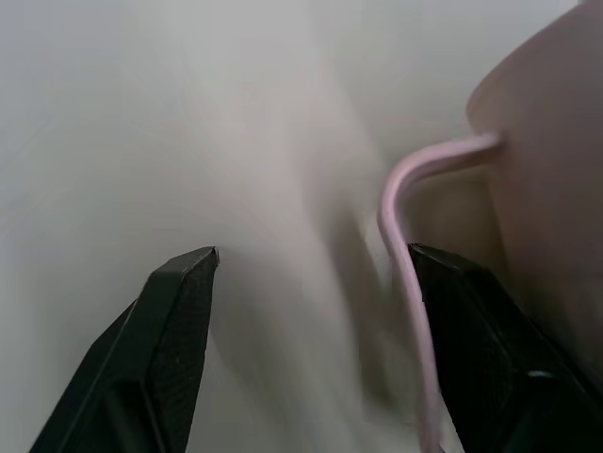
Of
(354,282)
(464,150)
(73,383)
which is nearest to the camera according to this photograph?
(73,383)

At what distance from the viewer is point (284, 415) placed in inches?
3.81

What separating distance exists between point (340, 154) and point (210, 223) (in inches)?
1.73

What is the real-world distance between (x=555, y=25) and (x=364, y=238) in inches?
2.50

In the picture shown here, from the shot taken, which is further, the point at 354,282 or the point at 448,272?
the point at 354,282

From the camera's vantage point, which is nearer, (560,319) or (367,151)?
(560,319)

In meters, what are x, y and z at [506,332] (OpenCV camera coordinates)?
(0.035, 0.018, 0.061)

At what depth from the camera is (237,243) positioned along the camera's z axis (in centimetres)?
10.6

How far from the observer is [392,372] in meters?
0.100

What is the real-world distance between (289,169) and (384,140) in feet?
0.102

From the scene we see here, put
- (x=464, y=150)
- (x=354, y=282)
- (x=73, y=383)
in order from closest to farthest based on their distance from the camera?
(x=73, y=383) < (x=464, y=150) < (x=354, y=282)

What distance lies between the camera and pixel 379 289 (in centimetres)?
10.4

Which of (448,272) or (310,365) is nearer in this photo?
(448,272)

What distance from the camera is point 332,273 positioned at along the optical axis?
10.5cm

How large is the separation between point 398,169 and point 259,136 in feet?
0.158

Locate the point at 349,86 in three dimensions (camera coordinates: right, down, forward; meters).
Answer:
(0.017, -0.045, 0.119)

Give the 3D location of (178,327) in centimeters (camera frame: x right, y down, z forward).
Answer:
(-2.2, 1.9, 6.8)

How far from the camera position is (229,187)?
109mm

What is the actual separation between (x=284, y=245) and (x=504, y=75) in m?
0.066

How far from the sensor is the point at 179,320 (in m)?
0.069

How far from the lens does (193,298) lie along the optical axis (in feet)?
0.254

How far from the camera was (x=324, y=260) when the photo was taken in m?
0.106

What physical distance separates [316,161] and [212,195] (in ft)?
0.106
